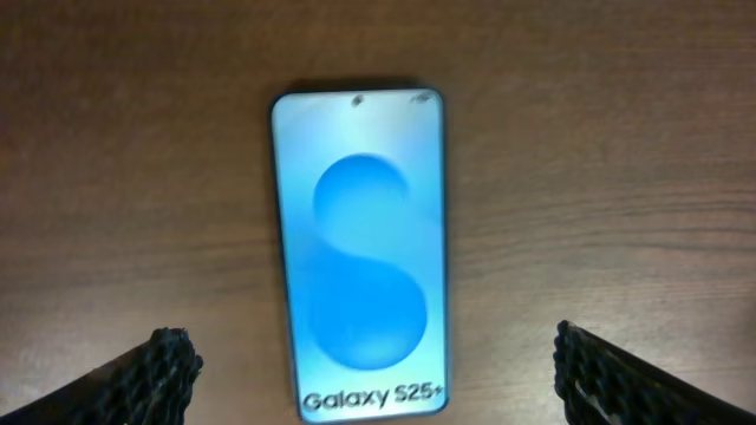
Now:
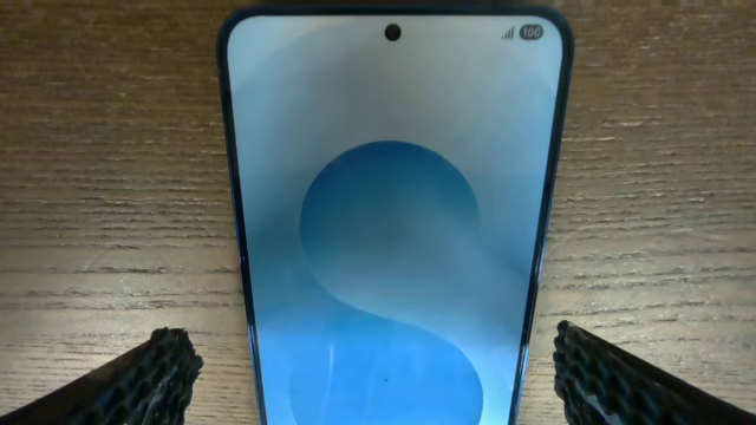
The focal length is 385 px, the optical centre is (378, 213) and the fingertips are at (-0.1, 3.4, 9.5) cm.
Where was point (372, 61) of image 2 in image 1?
[347, 116]
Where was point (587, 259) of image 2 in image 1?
[478, 215]
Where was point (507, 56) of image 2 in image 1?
[413, 109]
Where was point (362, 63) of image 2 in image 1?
[342, 117]
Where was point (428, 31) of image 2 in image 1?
[373, 100]
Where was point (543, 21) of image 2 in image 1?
[430, 91]
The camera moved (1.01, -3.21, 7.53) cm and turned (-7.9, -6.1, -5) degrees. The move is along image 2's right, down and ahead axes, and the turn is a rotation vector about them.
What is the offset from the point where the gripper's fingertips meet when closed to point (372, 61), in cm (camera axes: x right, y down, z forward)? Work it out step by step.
Same point in image 1: (347, 116)
Lens distortion: small
Without the rotation = (347, 116) rotated by (7.9, 6.1, 5) degrees = (399, 57)
Shift in x = 399 - 372 = 27 px
Pixels from centre = 399 - 378 = 21 px
Depth = (focal length · move right - pixels from centre · move ahead) / shift = (385 · 1.01 - 21 · 7.53) / 27 = (388.85 - 158.13) / 27 = 230.72 / 27 = 8.5 cm
Right of the camera = (x - centre x) · depth / focal length = (372 - 378) · 8.5 / 385 = -0.1 cm
Down from the camera = (y - centre y) · depth / focal length = (61 - 213) · 8.5 / 385 = -3.4 cm
Offset = (right, down, depth) - fingertips = (-0.1, -3.4, 8.5) - (-0.1, 3.4, 9.5) = (0.0, -6.8, -1.0) cm
If I closed now, would that point be between the fingertips? no
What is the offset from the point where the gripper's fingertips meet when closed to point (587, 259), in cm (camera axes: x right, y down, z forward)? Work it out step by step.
Same point in image 1: (478, 215)
Lens distortion: small
Without the rotation = (478, 215) rotated by (7.9, 6.1, 5) degrees = (526, 172)
Shift in y = 172 - 259 = -87 px
Pixels from centre = 172 - 213 = -41 px
Depth = (focal length · move down - pixels from centre · move ahead) / shift = (385 · (-3.21) - (-41) · 7.53) / (-87) = (-1235.85 - (-308.73)) / (-87) = -927.12 / (-87) = 10.7 cm
Right of the camera = (x - centre x) · depth / focal length = (587 - 378) · 10.7 / 385 = 5.8 cm
Down from the camera = (y - centre y) · depth / focal length = (259 - 213) · 10.7 / 385 = 1.3 cm
Offset = (right, down, depth) - fingertips = (5.8, 1.3, 10.7) - (-0.1, 3.4, 9.5) = (5.9, -2.1, 1.2) cm
If I closed now, would that point be between the fingertips? no
